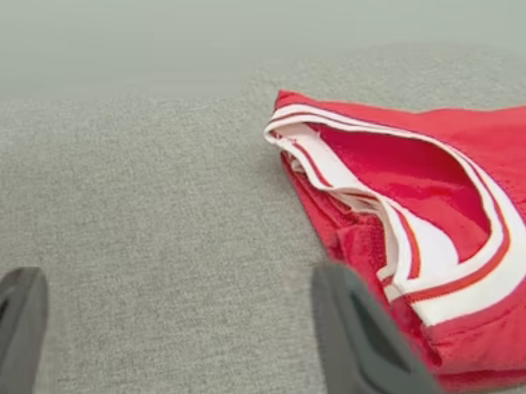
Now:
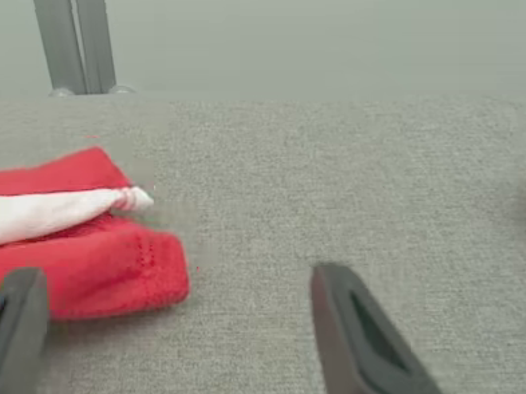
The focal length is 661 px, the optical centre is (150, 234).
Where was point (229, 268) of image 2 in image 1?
[17, 241]
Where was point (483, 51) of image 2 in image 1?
[280, 46]
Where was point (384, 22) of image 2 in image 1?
[190, 28]
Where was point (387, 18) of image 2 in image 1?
[192, 24]
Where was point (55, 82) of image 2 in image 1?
out of view
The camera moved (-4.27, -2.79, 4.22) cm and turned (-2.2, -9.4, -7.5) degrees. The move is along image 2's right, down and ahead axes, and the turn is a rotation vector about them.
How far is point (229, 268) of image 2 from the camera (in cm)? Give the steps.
Same point in image 1: (17, 241)
Lens distortion: small
Corrected for the turn = (17, 241) rotated by (2.2, 9.4, 7.5) degrees = (129, 206)
Disparity in x = 129 - 229 = -100 px
Pixels from centre = 129 - 150 = -21 px
Depth = (focal length * move right - pixels from centre * move ahead) / disparity = (661 * (-4.27) - (-21) * 4.22) / (-100) = (-2822.47 - (-88.62)) / (-100) = -2733.85 / (-100) = 27.3 cm
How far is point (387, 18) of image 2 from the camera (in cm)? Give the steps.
Same point in image 1: (192, 24)
Lens distortion: small
Corrected for the turn = (192, 24) rotated by (2.2, 9.4, 7.5) degrees = (334, 4)
Disparity in x = 334 - 387 = -53 px
Pixels from centre = 334 - 150 = 184 px
Depth = (focal length * move right - pixels from centre * move ahead) / disparity = (661 * (-4.27) - 184 * 4.22) / (-53) = (-2822.47 - 776.48) / (-53) = -3598.95 / (-53) = 67.9 cm
